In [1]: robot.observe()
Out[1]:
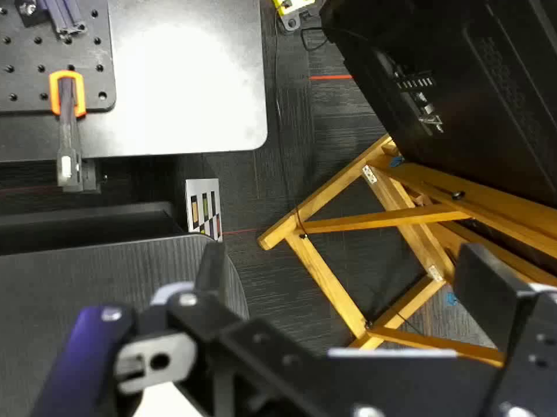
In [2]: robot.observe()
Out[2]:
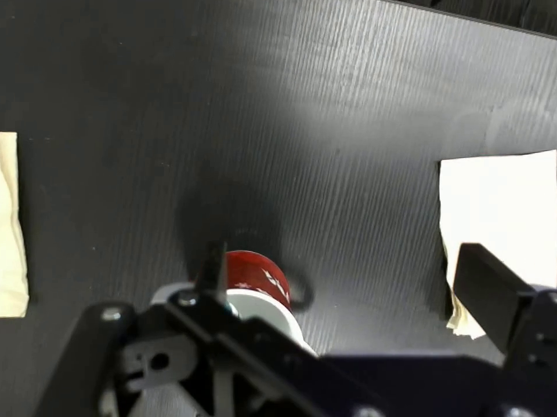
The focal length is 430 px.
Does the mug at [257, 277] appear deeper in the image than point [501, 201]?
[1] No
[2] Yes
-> [1] No
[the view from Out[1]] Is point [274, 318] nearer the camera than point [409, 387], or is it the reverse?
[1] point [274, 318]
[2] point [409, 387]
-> [2] point [409, 387]
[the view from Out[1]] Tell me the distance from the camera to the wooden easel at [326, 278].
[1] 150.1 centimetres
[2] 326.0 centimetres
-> [1] 150.1 centimetres
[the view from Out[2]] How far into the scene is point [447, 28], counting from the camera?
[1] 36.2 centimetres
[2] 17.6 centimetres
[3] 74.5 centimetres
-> [1] 36.2 centimetres
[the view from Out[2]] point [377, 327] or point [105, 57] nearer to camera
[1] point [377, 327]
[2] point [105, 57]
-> [2] point [105, 57]
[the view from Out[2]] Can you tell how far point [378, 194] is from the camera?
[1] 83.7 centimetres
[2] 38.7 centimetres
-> [2] 38.7 centimetres
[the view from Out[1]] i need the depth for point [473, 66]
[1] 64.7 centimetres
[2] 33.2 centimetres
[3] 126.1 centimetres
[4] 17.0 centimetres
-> [1] 64.7 centimetres
